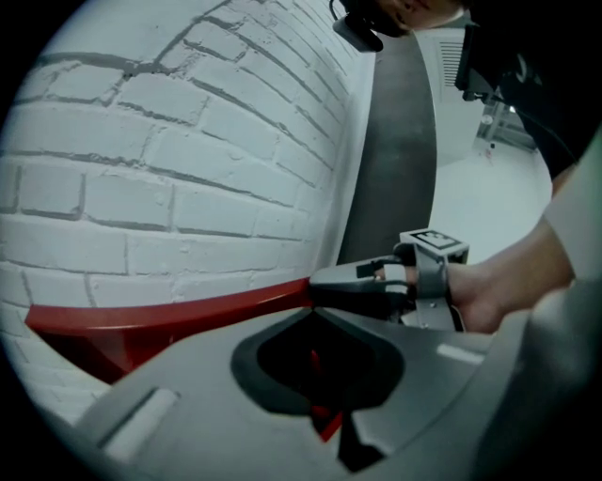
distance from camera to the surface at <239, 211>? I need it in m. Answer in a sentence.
It's 0.202 meters away.

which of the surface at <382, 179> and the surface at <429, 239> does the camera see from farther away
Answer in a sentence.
It's the surface at <382, 179>.

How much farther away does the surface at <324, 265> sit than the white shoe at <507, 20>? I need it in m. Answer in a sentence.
I can't see the white shoe here.

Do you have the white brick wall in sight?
yes

